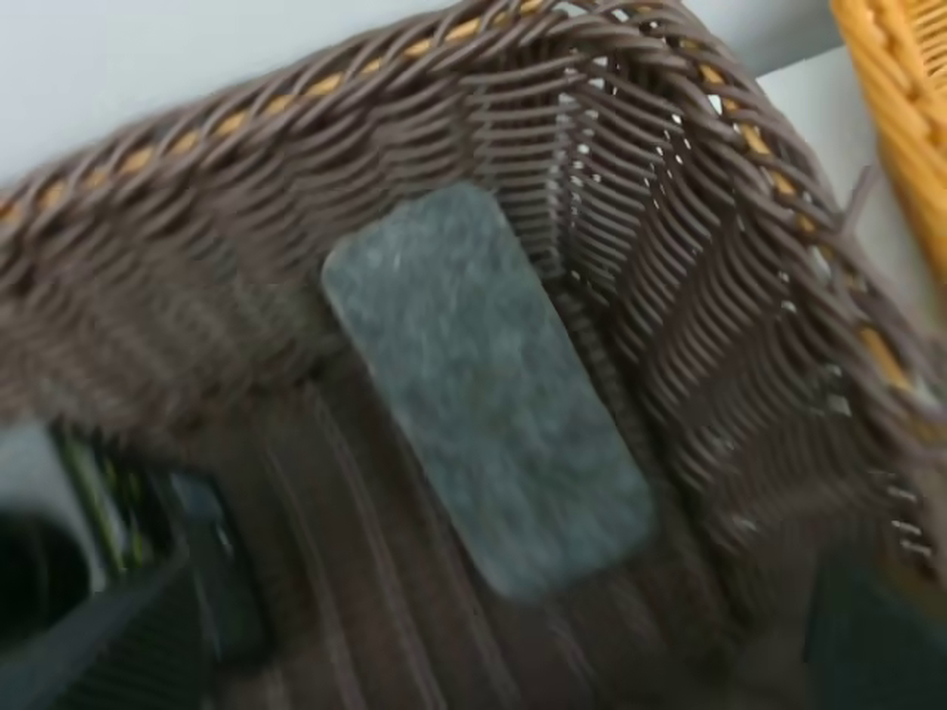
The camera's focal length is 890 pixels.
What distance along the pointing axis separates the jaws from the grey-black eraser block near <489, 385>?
0.144 m
